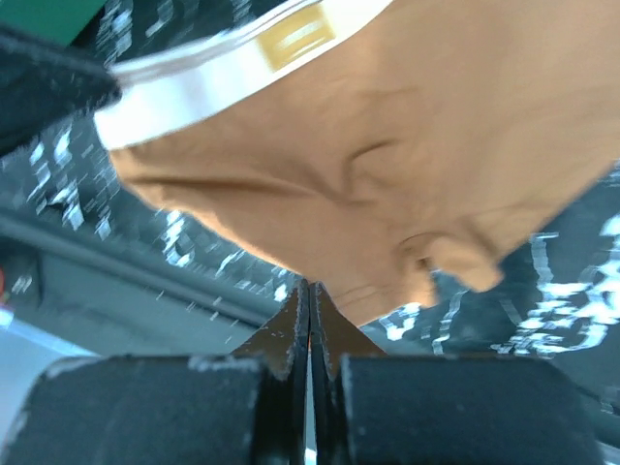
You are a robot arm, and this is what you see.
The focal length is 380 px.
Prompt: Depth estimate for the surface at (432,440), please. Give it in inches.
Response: 1.2 inches, roughly.

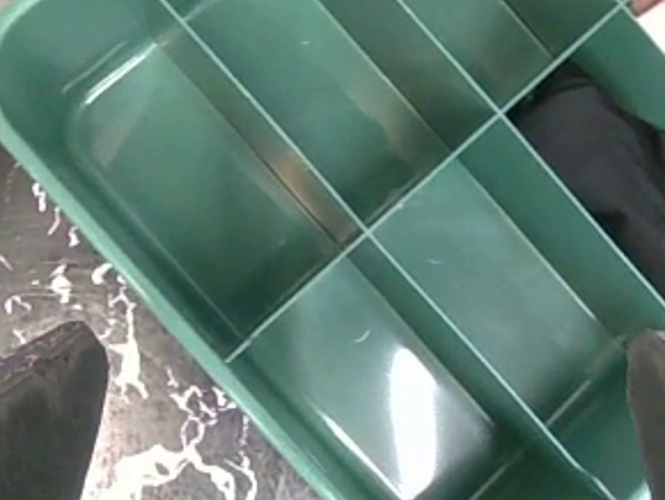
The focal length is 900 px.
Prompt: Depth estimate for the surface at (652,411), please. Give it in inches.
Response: 5.4 inches, roughly.

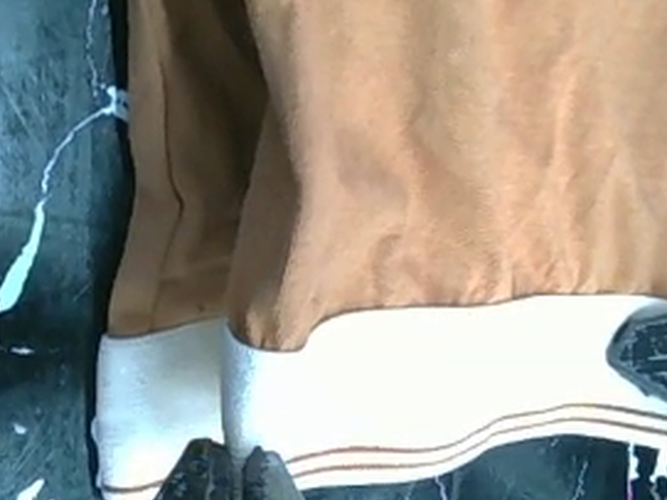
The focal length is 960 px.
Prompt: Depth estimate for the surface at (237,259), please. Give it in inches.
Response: 6.2 inches, roughly.

